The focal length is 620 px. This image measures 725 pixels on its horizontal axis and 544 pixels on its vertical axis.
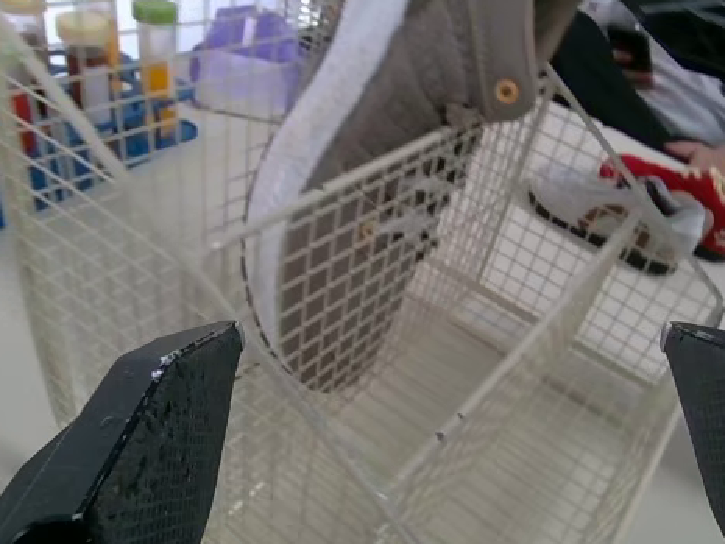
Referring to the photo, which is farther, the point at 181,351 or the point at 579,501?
the point at 579,501

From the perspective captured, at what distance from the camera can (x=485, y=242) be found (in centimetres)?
42.2

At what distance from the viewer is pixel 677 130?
1.047 meters

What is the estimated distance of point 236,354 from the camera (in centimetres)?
9.9

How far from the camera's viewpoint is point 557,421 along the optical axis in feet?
1.245

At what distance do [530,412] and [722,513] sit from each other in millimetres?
314

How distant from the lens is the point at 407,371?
1.294 feet

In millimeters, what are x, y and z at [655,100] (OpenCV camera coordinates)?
(521, -305, 1065)

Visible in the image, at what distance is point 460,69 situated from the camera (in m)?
0.241

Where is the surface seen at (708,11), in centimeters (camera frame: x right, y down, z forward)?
(14.3, -10.7, 24.7)

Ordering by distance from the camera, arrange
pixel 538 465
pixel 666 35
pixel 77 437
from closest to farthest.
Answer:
pixel 77 437 < pixel 666 35 < pixel 538 465

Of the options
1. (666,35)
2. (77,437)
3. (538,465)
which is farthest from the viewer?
(538,465)

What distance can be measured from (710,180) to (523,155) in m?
0.308

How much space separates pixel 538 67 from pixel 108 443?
236mm

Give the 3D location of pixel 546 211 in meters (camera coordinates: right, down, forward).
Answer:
(0.175, -0.057, 0.573)

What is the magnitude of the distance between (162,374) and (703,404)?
0.248 feet

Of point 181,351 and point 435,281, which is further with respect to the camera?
point 435,281

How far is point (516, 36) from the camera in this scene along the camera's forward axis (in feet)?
0.770

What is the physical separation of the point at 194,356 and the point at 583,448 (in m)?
0.341

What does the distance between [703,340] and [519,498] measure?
27.3 cm

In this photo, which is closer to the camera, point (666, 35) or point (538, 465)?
point (666, 35)

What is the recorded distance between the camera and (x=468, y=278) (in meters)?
0.445

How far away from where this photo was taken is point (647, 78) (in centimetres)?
99.1
